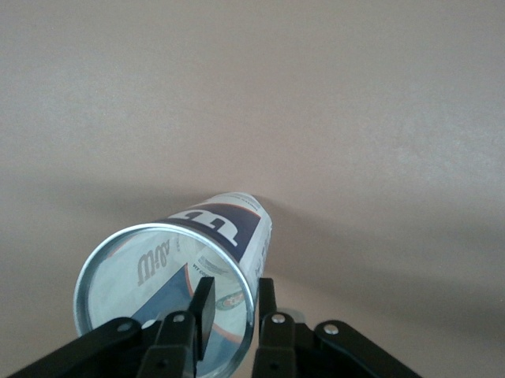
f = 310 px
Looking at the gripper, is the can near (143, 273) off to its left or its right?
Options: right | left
left
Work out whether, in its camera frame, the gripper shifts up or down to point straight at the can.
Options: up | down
up
